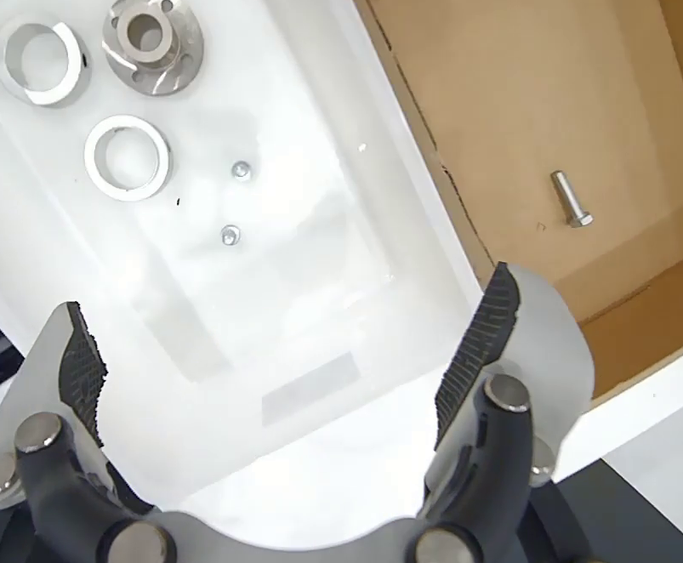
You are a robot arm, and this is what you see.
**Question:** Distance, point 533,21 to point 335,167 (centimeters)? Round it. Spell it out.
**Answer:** Sixteen centimetres.

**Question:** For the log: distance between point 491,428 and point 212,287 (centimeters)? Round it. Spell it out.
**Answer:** Twenty-three centimetres.

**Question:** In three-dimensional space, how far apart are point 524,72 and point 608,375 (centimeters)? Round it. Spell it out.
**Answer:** Twenty centimetres.

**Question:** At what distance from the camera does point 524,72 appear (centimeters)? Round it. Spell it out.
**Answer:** Twenty-seven centimetres.

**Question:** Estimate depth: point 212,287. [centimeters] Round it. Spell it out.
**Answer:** Twenty-seven centimetres.

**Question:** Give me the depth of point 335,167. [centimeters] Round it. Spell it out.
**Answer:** Twenty-six centimetres.

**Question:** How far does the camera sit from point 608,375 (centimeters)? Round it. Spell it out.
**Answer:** Twenty-eight centimetres.

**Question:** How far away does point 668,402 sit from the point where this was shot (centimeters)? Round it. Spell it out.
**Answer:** Thirty-seven centimetres.

